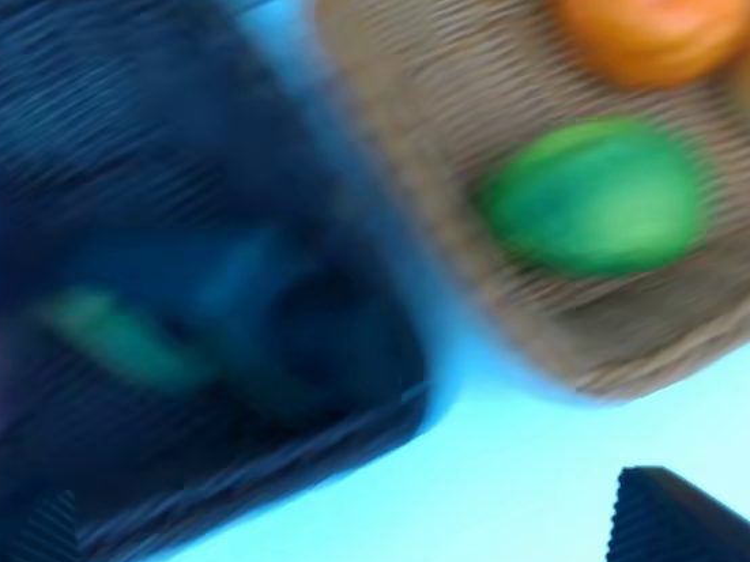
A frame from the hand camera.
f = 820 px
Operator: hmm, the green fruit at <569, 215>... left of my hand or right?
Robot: right
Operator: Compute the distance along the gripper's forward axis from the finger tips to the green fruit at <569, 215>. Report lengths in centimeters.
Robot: roughly 19.1 centimeters
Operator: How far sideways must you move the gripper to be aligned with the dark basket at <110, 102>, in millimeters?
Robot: left: 89 millimeters
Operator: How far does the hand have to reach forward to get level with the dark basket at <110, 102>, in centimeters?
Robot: roughly 24.4 centimeters
